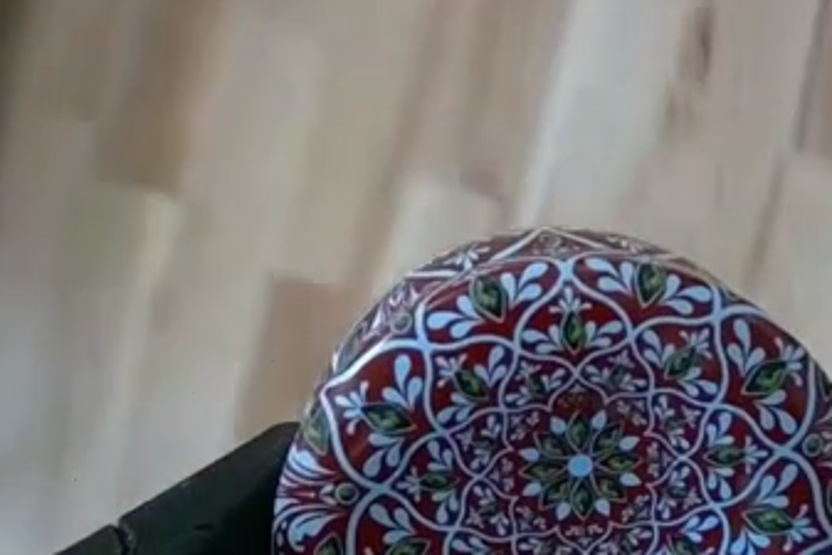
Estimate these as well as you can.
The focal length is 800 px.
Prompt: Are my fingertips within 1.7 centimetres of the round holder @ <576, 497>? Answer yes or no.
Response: No

